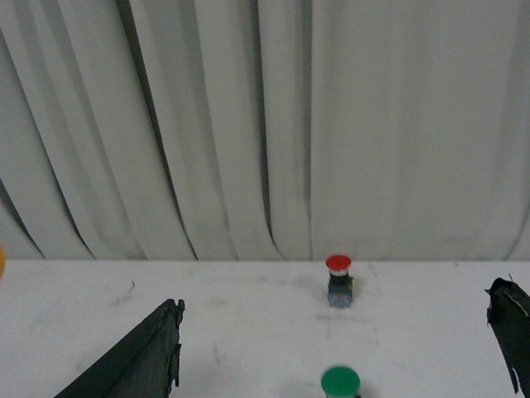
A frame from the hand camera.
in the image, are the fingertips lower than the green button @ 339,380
no
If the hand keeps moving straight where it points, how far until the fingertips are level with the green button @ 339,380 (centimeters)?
16.6
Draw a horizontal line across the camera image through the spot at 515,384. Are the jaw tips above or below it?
above
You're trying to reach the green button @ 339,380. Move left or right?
right
